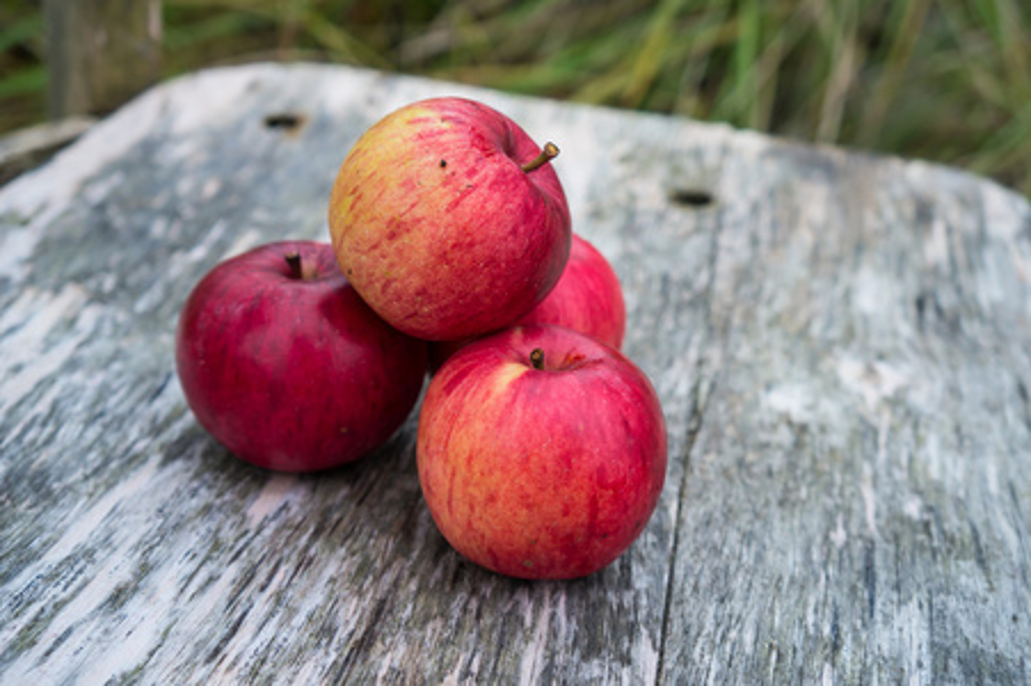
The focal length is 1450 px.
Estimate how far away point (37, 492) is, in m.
0.445
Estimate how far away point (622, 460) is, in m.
0.407
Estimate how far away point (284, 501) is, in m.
0.454
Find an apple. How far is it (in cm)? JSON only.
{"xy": [540, 451], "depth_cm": 40.1}
